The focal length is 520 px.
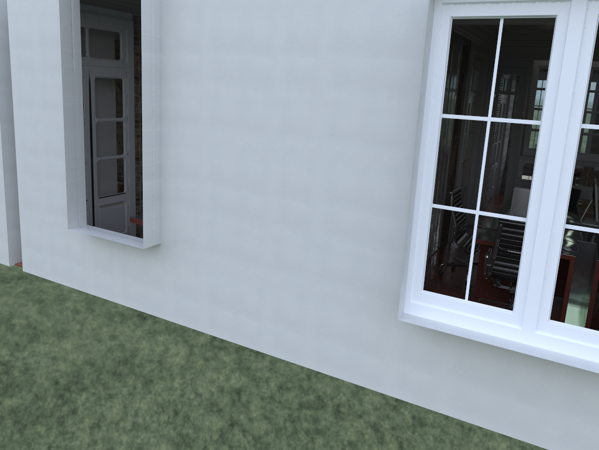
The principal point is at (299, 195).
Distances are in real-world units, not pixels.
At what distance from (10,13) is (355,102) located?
3.73 metres

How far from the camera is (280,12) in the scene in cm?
360

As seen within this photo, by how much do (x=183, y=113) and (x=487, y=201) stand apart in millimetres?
7599

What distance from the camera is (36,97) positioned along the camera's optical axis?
16.5 ft

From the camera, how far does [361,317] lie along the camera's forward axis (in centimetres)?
366

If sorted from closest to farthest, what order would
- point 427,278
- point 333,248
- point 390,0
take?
point 390,0 → point 333,248 → point 427,278

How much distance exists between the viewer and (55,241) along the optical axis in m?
5.22

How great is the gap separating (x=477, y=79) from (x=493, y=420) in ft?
18.9

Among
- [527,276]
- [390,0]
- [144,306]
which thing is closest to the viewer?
[527,276]

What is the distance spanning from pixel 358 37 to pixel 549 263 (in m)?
1.79

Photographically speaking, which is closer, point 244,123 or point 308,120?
point 308,120

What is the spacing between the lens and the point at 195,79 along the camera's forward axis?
4.05 meters

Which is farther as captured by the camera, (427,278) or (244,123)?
(427,278)

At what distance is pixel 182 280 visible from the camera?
445 centimetres

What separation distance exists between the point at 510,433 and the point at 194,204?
2799 mm

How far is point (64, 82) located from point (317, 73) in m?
2.39

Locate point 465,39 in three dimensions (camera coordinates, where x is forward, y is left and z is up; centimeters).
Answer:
(649, -208, 196)

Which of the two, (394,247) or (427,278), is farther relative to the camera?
(427,278)

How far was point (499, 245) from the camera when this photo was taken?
4.70 meters

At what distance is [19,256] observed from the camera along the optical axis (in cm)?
576

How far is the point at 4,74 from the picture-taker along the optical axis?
5333mm

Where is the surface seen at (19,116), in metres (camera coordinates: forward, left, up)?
(5.20, 2.81, 0.79)

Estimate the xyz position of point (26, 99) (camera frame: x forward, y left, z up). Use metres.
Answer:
(5.09, 2.68, 0.95)
